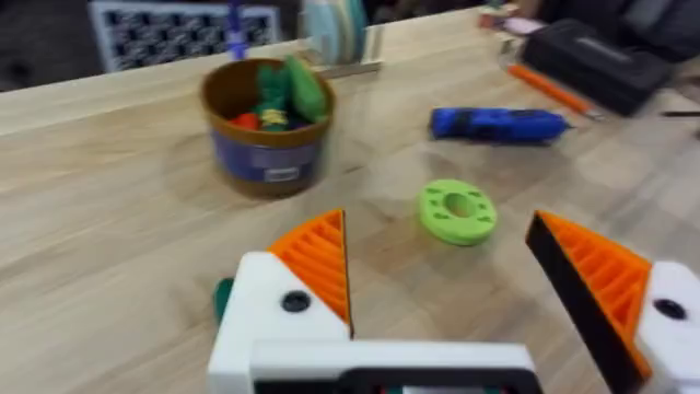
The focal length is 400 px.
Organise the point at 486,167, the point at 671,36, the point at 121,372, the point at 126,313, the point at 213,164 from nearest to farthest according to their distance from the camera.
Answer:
the point at 121,372 < the point at 126,313 < the point at 213,164 < the point at 486,167 < the point at 671,36

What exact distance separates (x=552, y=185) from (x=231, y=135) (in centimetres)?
42.1

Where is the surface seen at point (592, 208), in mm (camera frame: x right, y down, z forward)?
(318, 10, 517)

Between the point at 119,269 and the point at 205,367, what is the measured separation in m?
0.124

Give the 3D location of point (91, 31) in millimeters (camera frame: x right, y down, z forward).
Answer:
(-1468, -974, 2284)

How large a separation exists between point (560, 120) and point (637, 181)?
0.140 metres

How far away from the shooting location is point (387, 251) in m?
0.420

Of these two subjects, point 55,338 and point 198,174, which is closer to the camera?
point 55,338

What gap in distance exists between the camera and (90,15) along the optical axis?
240.1cm

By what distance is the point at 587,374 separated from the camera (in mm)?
364

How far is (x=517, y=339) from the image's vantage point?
37.5cm

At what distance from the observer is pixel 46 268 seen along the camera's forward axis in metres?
0.351

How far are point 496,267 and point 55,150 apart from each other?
502mm

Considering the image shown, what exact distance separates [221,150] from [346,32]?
0.300m

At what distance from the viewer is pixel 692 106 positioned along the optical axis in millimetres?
764

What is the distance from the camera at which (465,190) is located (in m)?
0.470

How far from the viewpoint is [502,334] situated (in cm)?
37.7

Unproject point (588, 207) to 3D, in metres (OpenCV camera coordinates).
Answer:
(0.314, 0.008, 0.516)

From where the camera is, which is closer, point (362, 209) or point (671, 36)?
point (362, 209)

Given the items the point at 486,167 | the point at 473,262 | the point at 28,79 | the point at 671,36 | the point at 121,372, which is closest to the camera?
the point at 121,372

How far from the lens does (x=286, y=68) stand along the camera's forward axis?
42.5 centimetres

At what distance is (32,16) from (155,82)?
2481 millimetres
